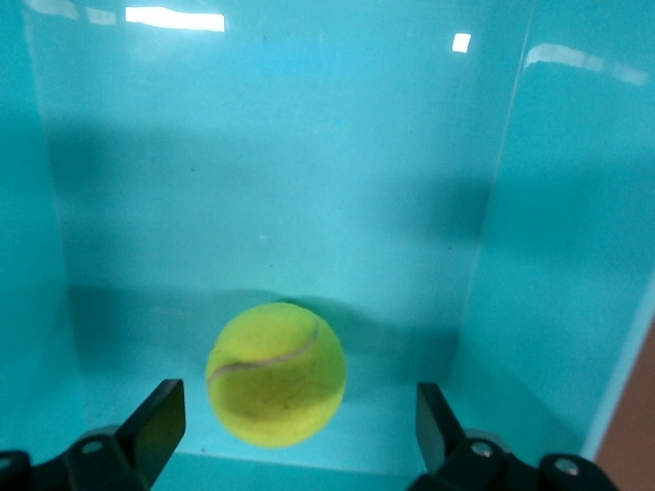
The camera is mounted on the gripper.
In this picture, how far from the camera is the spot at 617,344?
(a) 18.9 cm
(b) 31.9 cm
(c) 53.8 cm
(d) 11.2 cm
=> d
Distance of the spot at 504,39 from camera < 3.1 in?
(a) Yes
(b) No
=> b
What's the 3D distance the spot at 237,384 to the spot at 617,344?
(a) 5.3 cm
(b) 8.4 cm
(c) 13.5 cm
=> c
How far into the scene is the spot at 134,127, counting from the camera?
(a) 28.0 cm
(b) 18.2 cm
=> b
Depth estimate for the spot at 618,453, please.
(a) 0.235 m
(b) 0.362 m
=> a
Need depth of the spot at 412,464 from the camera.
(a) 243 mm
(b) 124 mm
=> a
